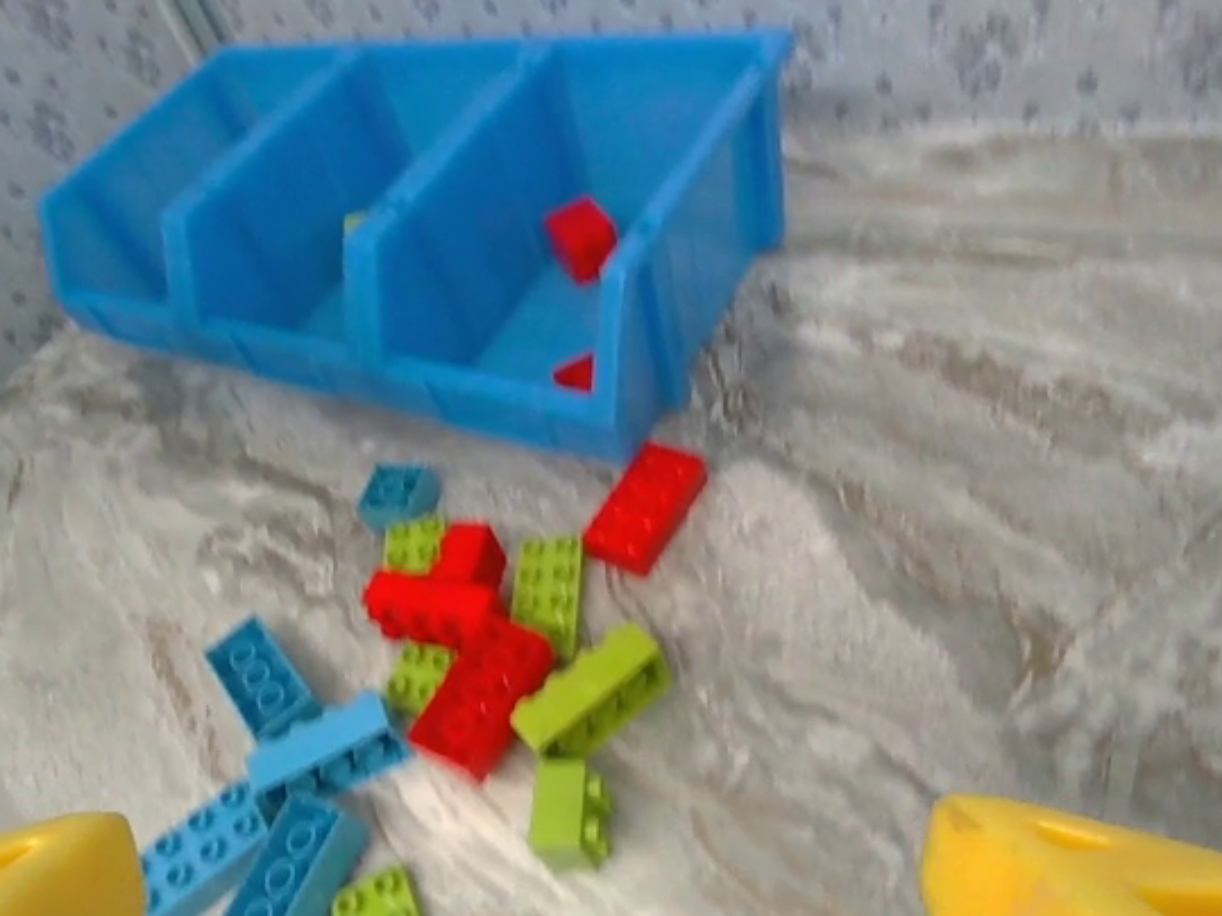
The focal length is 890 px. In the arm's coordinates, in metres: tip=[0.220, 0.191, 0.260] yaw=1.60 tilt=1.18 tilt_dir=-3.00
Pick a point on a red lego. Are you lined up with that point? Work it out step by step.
Red lego: at (640, 515)
Where the gripper would land, going straight down: below the image
Error right in the image ~ -0.007 m
Error up in the image ~ 0.232 m
Image right, in the arm's axes = (cos(yaw), sin(yaw)) = (cos(1.60), sin(1.60)) = (-0.029, 1.000)
Image up, in the arm's axes = (-sin(yaw), cos(yaw)) = (-1.000, -0.029)
Move = error right * image right + error up * image up = -0.007 * (-0.029, 1.000) + 0.232 * (-1.000, -0.029) = (-0.232, -0.014) m
Target = tip + move = (0.220, 0.191) + (-0.232, -0.014) = (-0.012, 0.177) m
Distance to move = sqrt((-0.232)**2 + (-0.014)**2) = 0.232 m
Lined up (within 0.02 m)? 0.232 >= 0.02, so no
